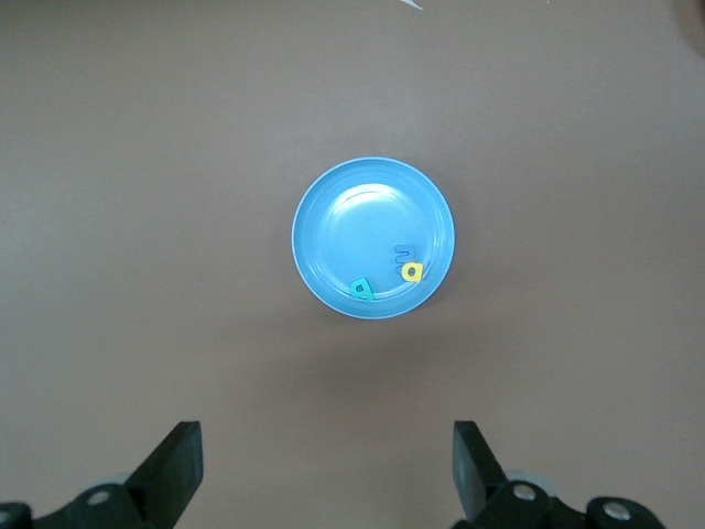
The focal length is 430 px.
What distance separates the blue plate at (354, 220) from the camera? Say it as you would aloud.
Five hundred thirty-five millimetres.
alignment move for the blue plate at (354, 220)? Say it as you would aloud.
Right seven millimetres, up ninety millimetres.
